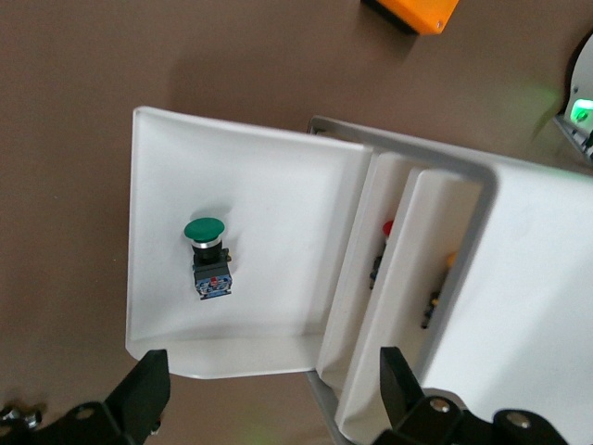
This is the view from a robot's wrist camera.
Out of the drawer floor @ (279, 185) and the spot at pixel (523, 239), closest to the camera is the spot at pixel (523, 239).
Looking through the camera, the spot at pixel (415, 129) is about 49.3 centimeters away.
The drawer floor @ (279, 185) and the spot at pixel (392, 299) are 15.6 centimeters apart.
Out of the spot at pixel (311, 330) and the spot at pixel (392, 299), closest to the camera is the spot at pixel (392, 299).
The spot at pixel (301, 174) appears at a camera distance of 35.8 centimeters.
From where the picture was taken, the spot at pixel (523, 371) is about 27.0 centimeters away.
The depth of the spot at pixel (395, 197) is 30.1 centimeters.
